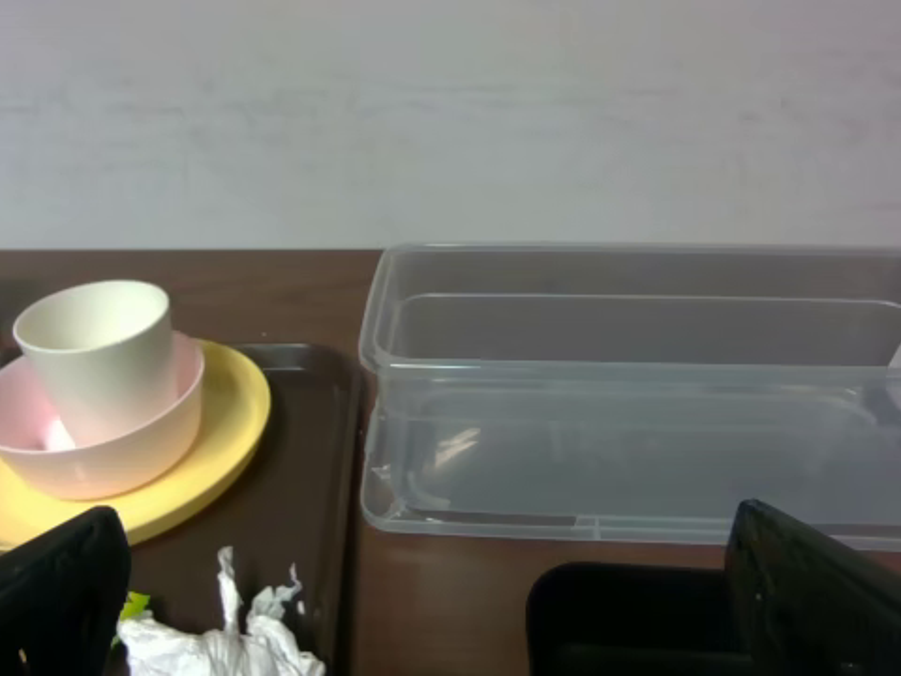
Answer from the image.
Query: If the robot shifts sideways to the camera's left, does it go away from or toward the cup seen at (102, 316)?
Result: toward
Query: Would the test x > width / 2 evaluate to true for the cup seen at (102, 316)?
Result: no
